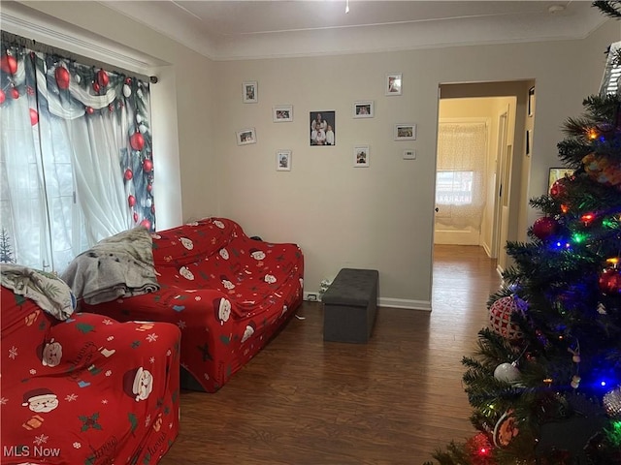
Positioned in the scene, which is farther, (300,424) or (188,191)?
(188,191)

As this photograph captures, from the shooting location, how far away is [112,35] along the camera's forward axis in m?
2.87

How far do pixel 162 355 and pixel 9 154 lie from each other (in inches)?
57.6

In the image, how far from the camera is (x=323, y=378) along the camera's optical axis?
2.78 meters

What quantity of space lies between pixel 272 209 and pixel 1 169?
2.39m

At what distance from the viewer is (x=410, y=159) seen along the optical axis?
12.9ft

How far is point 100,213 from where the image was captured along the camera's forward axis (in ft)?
10.2

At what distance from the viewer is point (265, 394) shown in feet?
8.49

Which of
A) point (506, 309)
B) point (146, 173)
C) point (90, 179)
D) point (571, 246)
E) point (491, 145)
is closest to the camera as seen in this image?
point (571, 246)

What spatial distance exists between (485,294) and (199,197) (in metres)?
3.12

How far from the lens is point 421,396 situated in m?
2.57

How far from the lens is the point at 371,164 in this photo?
4.03 m

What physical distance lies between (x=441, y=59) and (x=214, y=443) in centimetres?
343

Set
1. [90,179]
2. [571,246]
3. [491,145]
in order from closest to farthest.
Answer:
[571,246]
[90,179]
[491,145]

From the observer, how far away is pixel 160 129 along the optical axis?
3.71m

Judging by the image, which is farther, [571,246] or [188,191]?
[188,191]

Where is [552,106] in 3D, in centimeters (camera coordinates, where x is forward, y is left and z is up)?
(365, -205, 107)

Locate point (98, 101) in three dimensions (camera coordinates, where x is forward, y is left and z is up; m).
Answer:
(3.03, 1.49, 0.92)

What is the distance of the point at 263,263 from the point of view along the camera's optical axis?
13.0 feet

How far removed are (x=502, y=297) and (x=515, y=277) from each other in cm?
18

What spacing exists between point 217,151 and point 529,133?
3.20m

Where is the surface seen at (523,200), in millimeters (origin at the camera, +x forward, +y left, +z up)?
(4746, -2348, 358)
